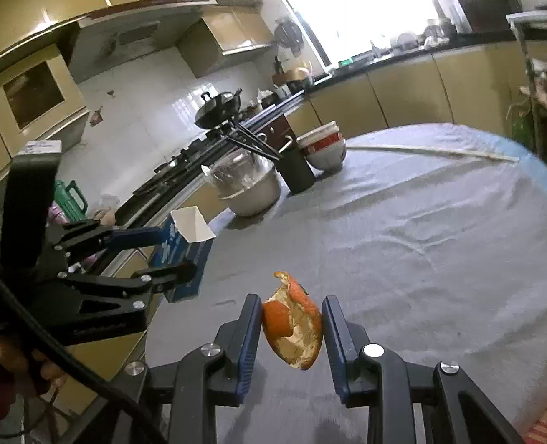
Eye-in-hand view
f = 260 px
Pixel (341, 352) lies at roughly 75 millimetres from the camera.
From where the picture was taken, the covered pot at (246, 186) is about 613 millimetres away.
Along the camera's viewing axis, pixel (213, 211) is 916 millimetres out.
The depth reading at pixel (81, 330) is 105 millimetres.
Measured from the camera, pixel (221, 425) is 227 millimetres away.
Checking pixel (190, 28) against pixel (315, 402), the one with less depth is pixel (315, 402).
